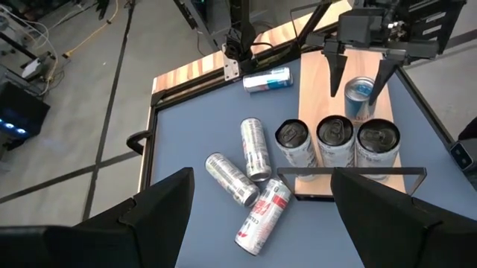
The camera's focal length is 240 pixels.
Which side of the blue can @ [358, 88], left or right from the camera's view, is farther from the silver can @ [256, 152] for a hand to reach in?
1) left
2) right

2) right

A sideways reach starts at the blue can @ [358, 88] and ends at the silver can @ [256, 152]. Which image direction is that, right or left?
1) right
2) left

2) left

